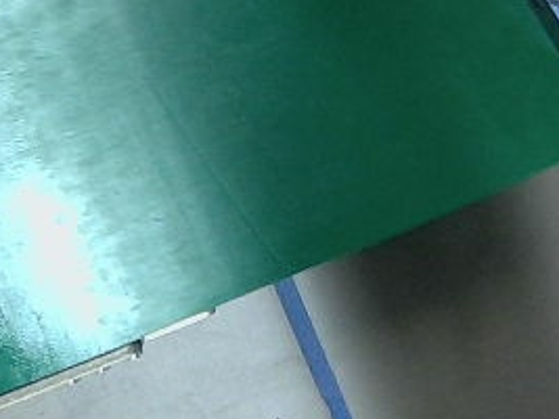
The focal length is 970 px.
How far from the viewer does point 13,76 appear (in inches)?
14.76

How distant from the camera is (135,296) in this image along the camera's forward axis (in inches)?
15.58

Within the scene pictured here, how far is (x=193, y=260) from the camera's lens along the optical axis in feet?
1.288

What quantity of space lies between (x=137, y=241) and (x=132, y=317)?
0.031m

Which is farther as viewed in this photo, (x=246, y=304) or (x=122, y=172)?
(x=246, y=304)

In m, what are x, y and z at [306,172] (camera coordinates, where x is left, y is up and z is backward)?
(-0.011, 0.015, -0.384)

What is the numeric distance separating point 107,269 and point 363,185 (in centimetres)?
10.8

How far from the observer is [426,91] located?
37.7 centimetres

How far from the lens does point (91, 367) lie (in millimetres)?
406

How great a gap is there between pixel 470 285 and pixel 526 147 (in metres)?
0.109

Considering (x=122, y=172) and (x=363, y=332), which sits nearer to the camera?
(x=122, y=172)

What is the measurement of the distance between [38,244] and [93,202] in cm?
2.8

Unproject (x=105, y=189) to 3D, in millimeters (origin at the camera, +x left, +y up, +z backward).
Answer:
(69, 8, -386)

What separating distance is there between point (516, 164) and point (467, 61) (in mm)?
46

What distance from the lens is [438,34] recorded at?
0.372 metres

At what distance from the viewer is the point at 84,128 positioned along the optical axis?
1.247 ft

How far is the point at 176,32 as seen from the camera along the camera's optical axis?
0.371 metres

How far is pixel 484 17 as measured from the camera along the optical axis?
37.1cm

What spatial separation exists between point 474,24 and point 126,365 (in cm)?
23.8

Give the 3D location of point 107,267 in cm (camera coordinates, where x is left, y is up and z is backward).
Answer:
(6.9, -2.3, -39.3)

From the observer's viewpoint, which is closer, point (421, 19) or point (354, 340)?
point (421, 19)
